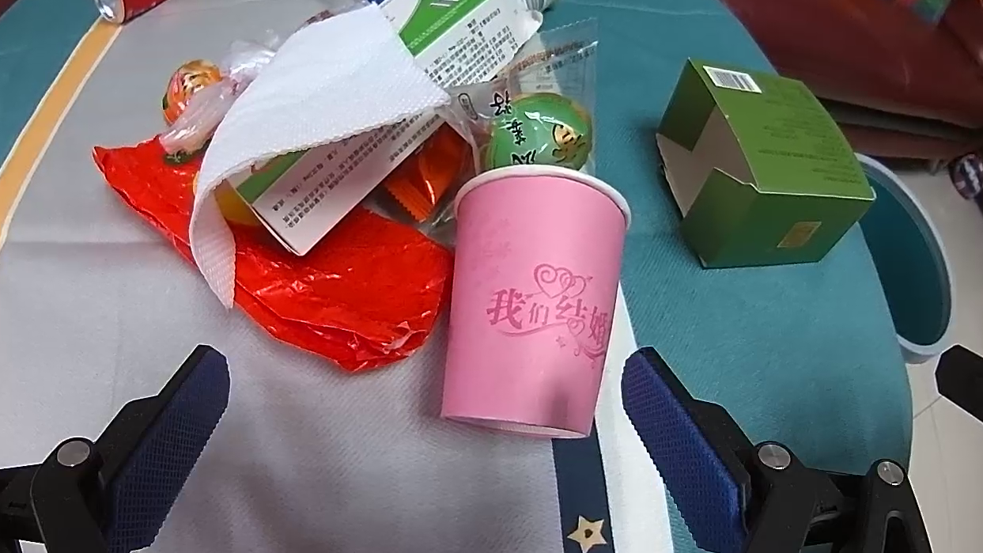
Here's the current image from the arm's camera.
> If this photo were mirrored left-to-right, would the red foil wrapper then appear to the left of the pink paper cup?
No.
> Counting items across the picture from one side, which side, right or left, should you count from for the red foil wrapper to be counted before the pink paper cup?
Left.
